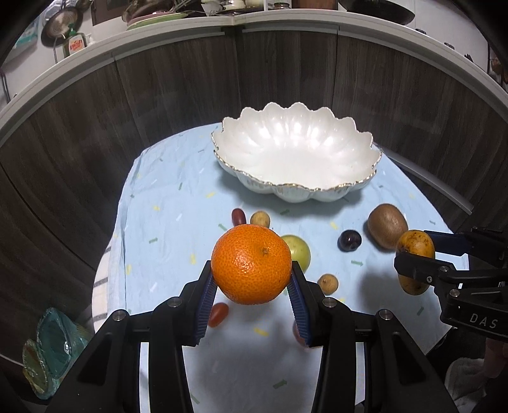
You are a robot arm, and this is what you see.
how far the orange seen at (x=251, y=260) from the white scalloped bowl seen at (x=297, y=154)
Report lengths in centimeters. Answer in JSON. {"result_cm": 31.3}
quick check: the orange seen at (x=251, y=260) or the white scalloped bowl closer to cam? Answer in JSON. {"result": "orange"}
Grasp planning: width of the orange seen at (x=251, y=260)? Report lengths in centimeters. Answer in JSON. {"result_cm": 4.2}
